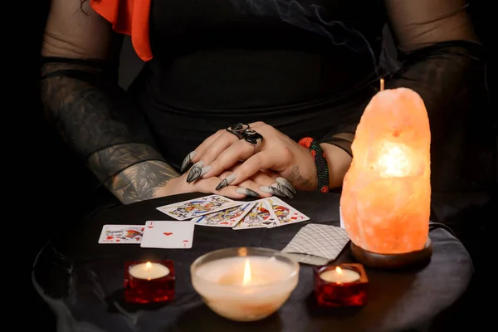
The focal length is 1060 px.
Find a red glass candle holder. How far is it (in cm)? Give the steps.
Position in the image: (340, 285)
Opposite edges: (314, 285), (368, 285)
Span in the image = 368 − 314 = 54 px
True span ≈ 4.8 cm
Distance = focal length × true span ÷ span in the image = 1060 × 4.8 ÷ 54 = 94.2 cm
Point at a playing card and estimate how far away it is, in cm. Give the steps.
Position in the image: (197, 207)
Opposite edges: (158, 209), (241, 202)
Span in the image = √((241 − 158)² + (209 − 202)²) = 83 px
True span ≈ 9.5 cm
Distance = focal length × true span ÷ span in the image = 1060 × 9.5 ÷ 83 = 121.3 cm
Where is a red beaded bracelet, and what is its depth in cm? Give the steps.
Position in the image: (318, 162)
Opposite edges: (309, 137), (328, 192)
Span in the image = √((328 − 309)² + (192 − 137)²) = 58 px
True span ≈ 7.4 cm
Distance = focal length × true span ÷ span in the image = 1060 × 7.4 ÷ 58 = 135.2 cm
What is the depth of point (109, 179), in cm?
143.2
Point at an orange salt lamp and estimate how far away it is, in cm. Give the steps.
Position in the image: (390, 183)
Opposite edges: (385, 266), (395, 90)
Span in the image = √((395 − 385)² + (266 − 90)²) = 176 px
True span ≈ 17.0 cm
Distance = focal length × true span ÷ span in the image = 1060 × 17.0 ÷ 176 = 102.4 cm
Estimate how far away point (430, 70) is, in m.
1.452
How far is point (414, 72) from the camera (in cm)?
146.0
